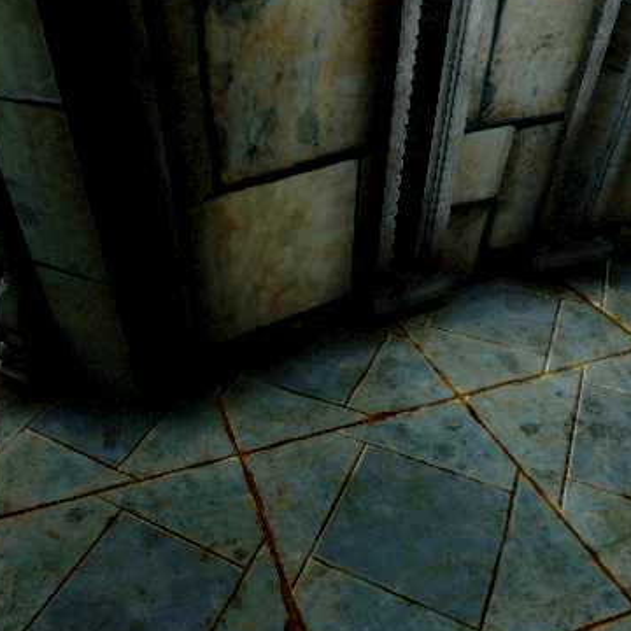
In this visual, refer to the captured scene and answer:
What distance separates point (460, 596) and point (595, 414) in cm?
102

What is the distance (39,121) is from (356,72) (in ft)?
3.60

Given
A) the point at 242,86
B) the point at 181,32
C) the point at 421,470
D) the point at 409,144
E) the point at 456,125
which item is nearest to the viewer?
the point at 181,32

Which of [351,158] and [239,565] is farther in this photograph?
[351,158]

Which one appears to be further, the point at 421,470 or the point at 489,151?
the point at 489,151

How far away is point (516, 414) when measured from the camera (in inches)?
90.1

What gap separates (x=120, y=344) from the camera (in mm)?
2058

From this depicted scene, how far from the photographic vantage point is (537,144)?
2714 mm

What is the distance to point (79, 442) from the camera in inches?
82.7

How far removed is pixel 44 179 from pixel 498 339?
79.0 inches

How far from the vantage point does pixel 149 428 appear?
2174 millimetres

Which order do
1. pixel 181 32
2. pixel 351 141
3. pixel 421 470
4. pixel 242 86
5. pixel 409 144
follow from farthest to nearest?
pixel 409 144 → pixel 351 141 → pixel 421 470 → pixel 242 86 → pixel 181 32

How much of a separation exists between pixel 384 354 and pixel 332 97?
1096 millimetres

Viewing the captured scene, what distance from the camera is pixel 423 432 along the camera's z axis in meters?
2.20

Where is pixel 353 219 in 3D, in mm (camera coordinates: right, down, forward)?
(145, -390, 2445)

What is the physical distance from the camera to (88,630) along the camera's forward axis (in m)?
1.51

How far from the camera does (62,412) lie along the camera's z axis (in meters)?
2.23

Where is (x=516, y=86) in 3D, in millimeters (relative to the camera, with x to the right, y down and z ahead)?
(802, -919, 2506)

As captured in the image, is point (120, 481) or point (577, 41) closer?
point (120, 481)

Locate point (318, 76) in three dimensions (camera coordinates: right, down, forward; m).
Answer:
(0.00, -0.81, 2.02)

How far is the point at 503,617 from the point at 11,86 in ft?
6.84

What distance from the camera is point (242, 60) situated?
1825mm

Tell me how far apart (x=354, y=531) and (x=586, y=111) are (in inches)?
80.9
